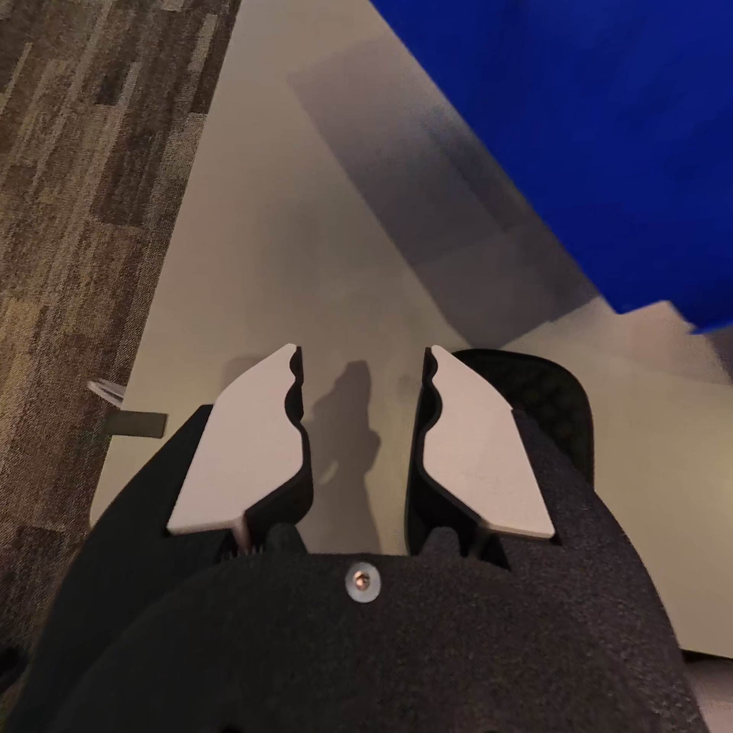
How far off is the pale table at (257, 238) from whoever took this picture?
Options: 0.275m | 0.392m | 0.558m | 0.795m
0.275m
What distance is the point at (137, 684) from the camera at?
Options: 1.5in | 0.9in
1.5in
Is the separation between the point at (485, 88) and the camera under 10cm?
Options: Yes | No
No
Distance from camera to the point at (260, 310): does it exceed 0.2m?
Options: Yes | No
Yes
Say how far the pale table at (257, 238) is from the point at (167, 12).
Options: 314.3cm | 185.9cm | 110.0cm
185.9cm
